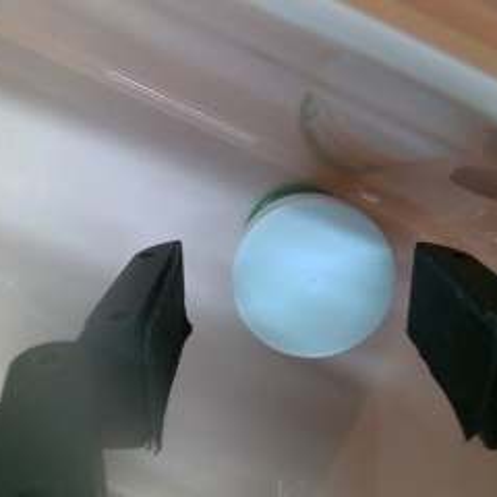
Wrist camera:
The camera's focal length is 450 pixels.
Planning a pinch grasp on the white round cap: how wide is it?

approx. 4.0 cm

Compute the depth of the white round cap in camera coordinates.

approx. 11.0 cm

